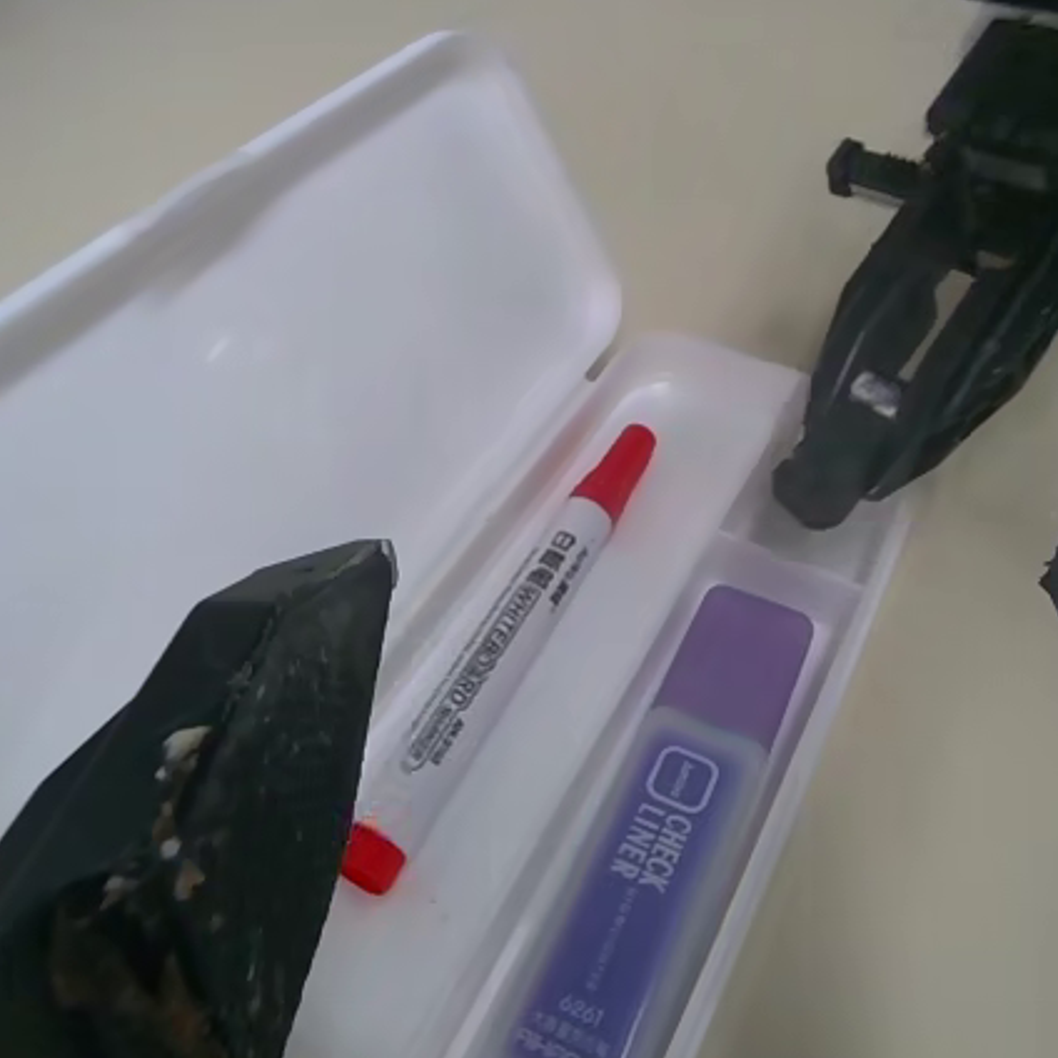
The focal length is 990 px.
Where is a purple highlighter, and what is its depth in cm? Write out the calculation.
Position in the image: (627, 944)
Opposite edges: (598, 820), (731, 878)
Size in pixels = √((731 − 598)² + (878 − 820)²) = 145 px
True size ≈ 2.9 cm
Distance from the camera = focal length × true size / size in pixels = 990 × 2.9 / 145 = 19.8 cm
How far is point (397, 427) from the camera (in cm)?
22.2
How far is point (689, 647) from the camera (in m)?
0.227
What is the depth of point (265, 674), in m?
0.071
